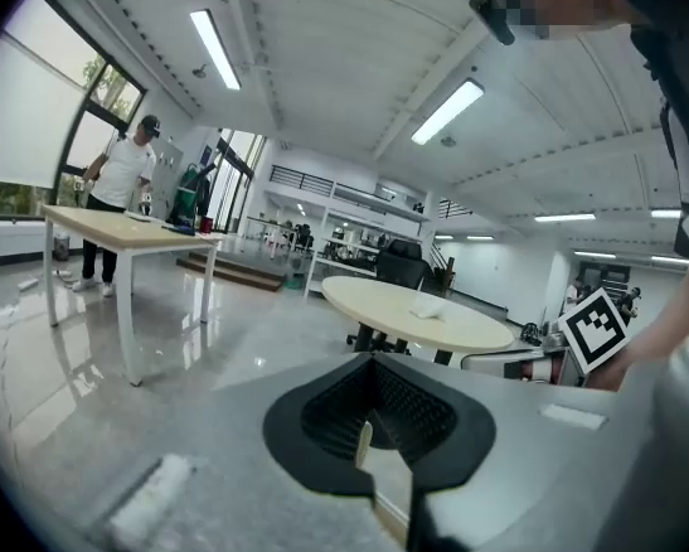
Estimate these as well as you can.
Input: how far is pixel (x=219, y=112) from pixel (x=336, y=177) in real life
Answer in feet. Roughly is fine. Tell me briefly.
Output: roughly 10 ft
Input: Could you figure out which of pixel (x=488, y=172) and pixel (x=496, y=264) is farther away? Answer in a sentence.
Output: The farther one is pixel (x=496, y=264).
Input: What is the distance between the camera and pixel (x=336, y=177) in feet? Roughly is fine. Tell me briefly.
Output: Close to 14 ft.
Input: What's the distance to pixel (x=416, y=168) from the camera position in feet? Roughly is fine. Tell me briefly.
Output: Around 11 ft.
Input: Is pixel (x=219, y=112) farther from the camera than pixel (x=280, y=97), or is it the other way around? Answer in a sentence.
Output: Pixel (x=219, y=112) is deeper.
